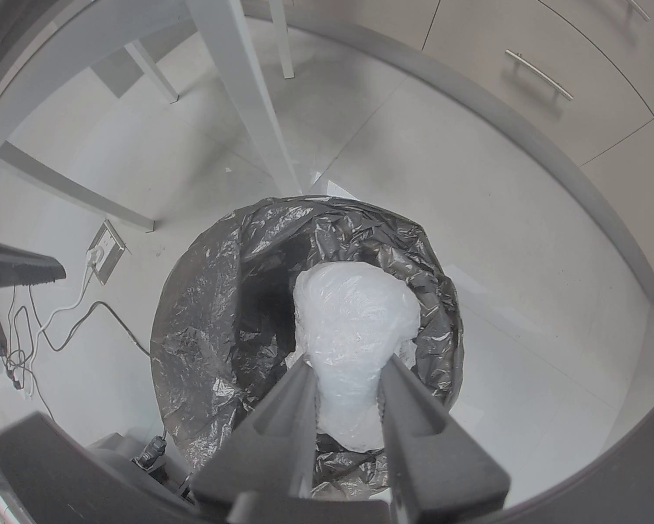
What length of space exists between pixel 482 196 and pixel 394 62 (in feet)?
1.42

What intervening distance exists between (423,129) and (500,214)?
10.29 inches

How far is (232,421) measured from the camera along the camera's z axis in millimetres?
135

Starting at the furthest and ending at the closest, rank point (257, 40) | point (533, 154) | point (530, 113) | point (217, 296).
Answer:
1. point (257, 40)
2. point (533, 154)
3. point (530, 113)
4. point (217, 296)

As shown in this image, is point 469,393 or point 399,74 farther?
point 399,74

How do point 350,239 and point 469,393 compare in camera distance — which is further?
point 469,393

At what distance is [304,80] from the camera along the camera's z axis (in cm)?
46.2

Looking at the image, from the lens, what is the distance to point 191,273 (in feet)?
0.48

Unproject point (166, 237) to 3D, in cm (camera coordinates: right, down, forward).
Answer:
(-33.7, -4.3, 42.0)

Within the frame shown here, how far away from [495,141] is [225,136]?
664mm

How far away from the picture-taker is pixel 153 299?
40.3 cm

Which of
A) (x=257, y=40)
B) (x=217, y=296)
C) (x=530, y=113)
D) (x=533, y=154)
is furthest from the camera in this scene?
(x=257, y=40)

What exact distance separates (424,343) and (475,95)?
0.60 metres

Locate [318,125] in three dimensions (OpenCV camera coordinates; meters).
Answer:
(-0.023, -0.298, 0.443)

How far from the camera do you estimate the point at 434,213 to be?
41.3cm

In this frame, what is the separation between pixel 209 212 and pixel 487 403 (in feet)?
2.26

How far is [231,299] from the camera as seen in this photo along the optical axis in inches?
5.62

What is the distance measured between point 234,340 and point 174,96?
0.68 metres

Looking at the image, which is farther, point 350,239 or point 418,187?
point 418,187

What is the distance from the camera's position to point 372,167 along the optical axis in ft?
1.40

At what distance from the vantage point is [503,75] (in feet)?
0.90

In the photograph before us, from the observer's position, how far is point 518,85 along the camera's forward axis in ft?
0.88

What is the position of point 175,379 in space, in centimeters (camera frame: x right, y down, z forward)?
(-11.5, 9.2, 14.8)
